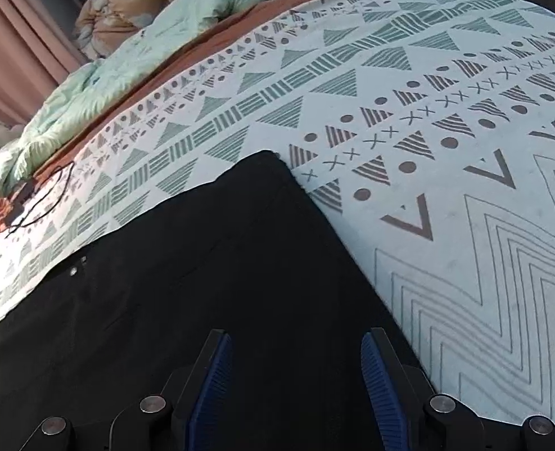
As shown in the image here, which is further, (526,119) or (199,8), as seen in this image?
(199,8)

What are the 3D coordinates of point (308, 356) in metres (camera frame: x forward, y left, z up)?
(0.205, -0.019, -0.080)

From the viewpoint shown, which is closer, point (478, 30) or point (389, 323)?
point (389, 323)

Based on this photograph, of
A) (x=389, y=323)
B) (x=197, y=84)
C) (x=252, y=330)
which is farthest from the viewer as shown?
(x=197, y=84)

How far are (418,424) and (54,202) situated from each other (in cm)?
78.0

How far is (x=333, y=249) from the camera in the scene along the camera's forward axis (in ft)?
0.807

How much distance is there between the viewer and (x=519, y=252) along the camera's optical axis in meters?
0.190

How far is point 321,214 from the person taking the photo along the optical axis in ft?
0.891

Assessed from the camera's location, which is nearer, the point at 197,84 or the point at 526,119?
the point at 526,119

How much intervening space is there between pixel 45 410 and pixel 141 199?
302mm

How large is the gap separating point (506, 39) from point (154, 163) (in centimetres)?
53.6

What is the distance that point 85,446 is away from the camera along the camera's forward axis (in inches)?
2.39

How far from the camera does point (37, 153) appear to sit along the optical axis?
93.4 cm

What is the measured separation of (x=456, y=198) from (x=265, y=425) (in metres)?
0.207

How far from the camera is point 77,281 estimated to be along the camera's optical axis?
1.210ft

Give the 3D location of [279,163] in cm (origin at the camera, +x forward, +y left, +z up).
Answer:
(32.8, -0.2, 5.9)

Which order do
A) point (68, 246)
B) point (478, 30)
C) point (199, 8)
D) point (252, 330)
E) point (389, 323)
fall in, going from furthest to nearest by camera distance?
1. point (199, 8)
2. point (68, 246)
3. point (478, 30)
4. point (252, 330)
5. point (389, 323)

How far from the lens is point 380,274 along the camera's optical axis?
23.3 cm

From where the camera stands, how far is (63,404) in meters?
0.261

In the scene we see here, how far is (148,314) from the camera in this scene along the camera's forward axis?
28.6cm

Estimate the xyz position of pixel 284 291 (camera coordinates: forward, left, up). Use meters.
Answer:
(0.244, -0.005, -0.046)

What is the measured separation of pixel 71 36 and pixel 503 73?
5.391 feet

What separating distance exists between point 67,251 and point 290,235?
40.7cm
